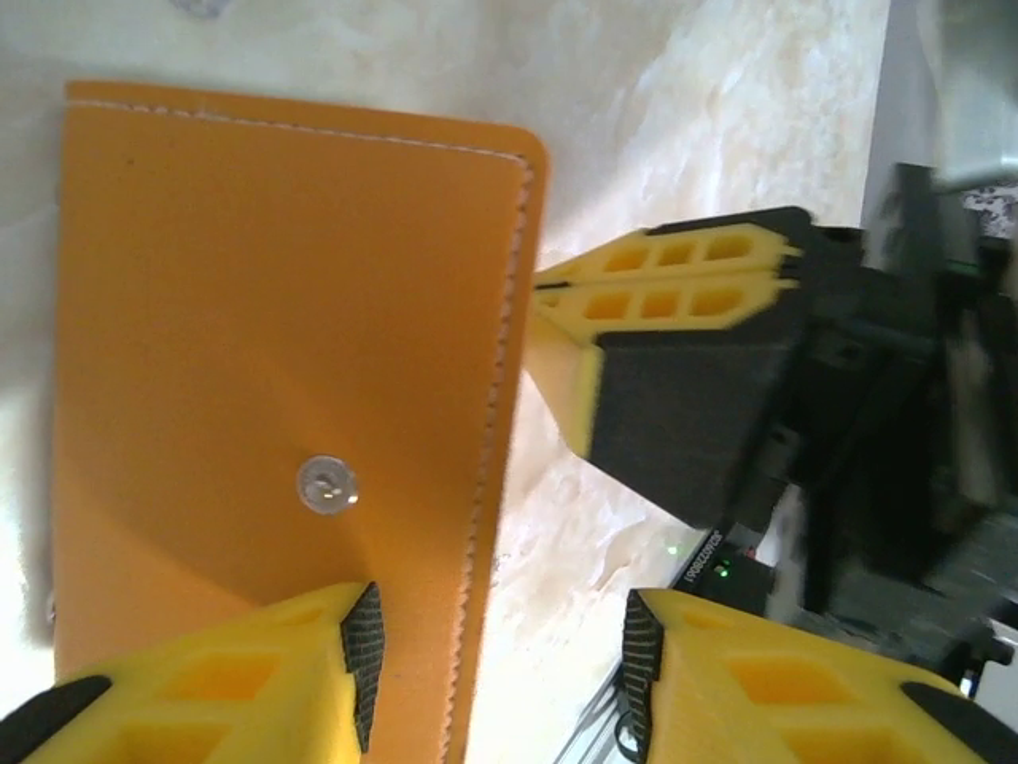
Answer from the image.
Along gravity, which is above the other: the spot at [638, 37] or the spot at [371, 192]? the spot at [371, 192]
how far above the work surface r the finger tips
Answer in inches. approximately 3.0 inches
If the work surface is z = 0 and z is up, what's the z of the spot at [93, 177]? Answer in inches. approximately 0.7 inches
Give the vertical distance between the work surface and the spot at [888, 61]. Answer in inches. approximately 0.0 inches
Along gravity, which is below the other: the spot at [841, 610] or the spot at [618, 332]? the spot at [618, 332]
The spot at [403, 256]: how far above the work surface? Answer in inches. approximately 2.4 inches
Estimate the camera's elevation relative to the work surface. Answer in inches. approximately 5.0 inches
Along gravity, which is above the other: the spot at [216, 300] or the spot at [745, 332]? the spot at [745, 332]
